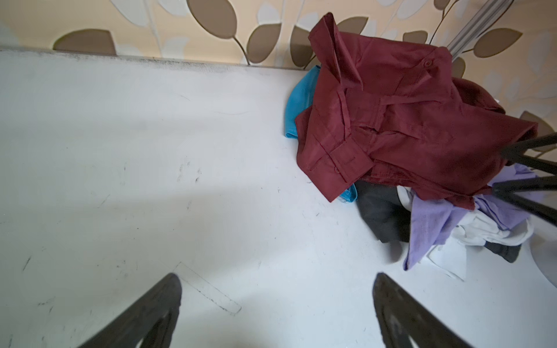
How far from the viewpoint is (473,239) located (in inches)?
12.49

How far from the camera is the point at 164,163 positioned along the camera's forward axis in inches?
11.28

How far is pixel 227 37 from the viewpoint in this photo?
1.390 feet

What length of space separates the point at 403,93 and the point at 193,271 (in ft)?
1.35

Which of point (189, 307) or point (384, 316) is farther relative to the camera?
point (189, 307)

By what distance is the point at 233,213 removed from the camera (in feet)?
0.91

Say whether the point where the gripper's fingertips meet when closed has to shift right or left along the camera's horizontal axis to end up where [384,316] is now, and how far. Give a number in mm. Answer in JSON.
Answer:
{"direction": "right", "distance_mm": 47}

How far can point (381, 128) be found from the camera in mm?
338

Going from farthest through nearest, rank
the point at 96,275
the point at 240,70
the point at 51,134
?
the point at 240,70 → the point at 51,134 → the point at 96,275

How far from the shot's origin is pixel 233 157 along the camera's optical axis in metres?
0.32

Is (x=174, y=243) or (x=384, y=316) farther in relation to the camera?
(x=174, y=243)

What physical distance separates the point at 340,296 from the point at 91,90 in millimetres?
480

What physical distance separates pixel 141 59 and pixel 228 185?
1.015ft

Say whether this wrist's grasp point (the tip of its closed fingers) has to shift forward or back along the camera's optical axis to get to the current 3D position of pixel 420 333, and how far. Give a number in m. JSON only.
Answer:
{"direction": "back", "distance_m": 0.030}

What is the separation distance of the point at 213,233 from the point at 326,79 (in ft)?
0.96

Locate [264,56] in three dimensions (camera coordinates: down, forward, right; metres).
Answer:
(-0.268, 0.481, -0.033)

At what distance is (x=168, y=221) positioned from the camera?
25.0cm

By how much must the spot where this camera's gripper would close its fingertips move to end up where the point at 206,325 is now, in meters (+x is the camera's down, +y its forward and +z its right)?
(0.103, 0.115, -0.076)

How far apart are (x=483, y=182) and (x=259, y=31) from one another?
1.603ft

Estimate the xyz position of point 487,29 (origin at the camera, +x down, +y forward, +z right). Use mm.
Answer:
(-393, 568, 614)

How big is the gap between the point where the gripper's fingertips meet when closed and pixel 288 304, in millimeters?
177

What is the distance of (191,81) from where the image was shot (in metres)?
0.38

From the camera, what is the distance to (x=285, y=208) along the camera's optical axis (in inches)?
11.89

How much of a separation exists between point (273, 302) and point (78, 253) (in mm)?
222

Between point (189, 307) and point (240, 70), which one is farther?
point (240, 70)

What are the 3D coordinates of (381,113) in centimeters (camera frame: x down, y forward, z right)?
(-9.6, 33.9, 18.0)

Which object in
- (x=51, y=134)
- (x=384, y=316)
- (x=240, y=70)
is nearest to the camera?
(x=384, y=316)
